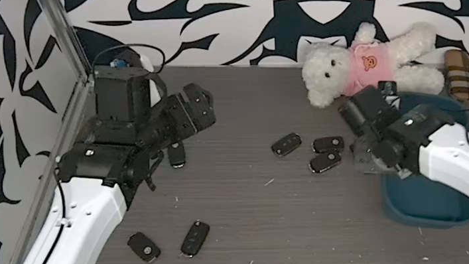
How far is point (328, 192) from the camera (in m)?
1.02
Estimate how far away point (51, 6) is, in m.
1.08
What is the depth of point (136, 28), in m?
1.17
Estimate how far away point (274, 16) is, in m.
1.16
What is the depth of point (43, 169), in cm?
110.5
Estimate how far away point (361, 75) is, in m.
1.12
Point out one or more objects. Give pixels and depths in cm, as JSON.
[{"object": "black key fob edge", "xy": [320, 145], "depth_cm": 106.5}, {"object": "black key fob tilted", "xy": [284, 144], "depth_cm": 106.2}, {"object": "brown plaid cylinder toy", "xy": [462, 81], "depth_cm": 116.4}]
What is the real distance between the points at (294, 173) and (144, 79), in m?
0.49
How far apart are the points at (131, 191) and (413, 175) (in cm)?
33.7
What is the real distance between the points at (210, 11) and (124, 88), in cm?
59.5
